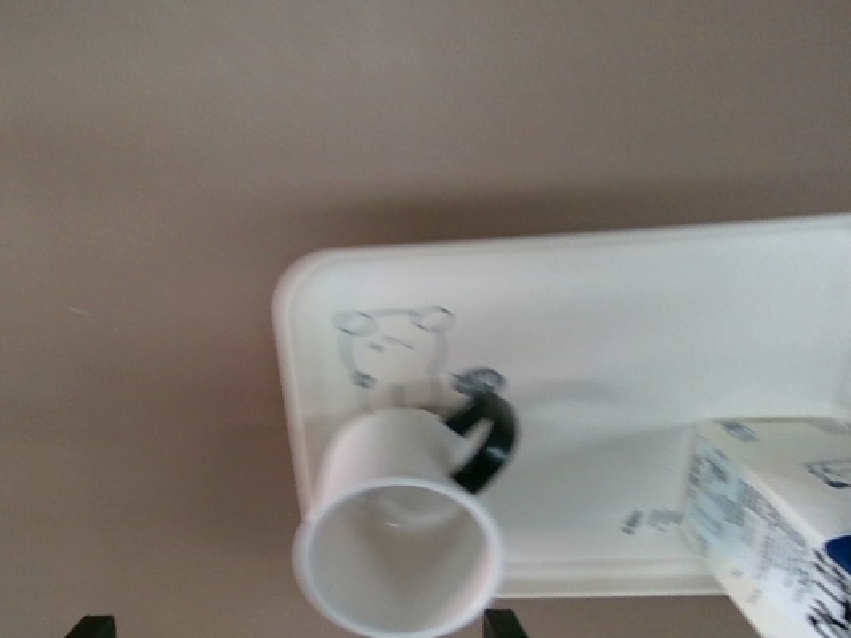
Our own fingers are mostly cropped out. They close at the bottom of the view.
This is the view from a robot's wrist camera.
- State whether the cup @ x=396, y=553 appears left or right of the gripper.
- right
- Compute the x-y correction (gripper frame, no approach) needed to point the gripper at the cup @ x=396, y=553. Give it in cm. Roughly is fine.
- right by 4 cm; down by 5 cm
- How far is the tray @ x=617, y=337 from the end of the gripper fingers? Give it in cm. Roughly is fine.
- 24 cm
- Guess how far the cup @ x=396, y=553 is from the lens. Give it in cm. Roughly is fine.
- 36 cm
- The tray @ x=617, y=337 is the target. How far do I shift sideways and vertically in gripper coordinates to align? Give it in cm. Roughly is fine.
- right by 15 cm; up by 8 cm
